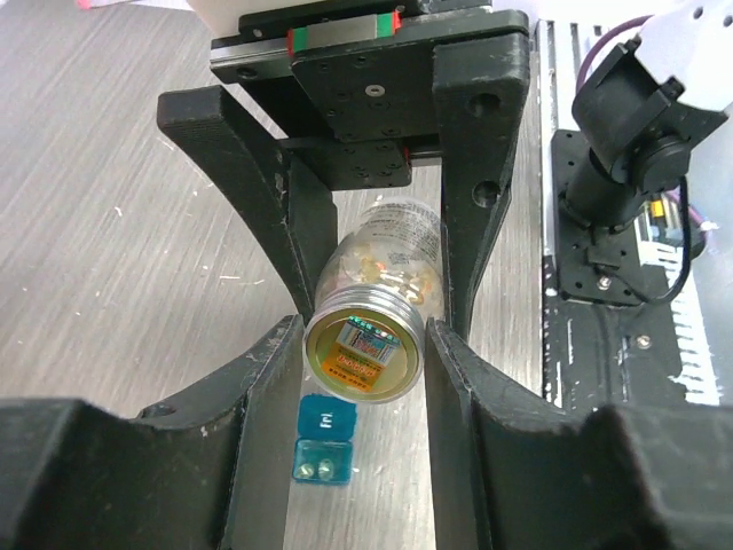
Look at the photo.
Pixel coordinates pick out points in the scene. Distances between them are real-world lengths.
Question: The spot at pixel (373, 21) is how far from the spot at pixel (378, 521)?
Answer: 29.1 cm

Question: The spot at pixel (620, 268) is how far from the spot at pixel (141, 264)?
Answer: 41.5 cm

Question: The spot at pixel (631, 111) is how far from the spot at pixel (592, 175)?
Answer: 7.6 cm

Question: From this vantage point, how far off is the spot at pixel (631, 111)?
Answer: 29.7 cm or so.

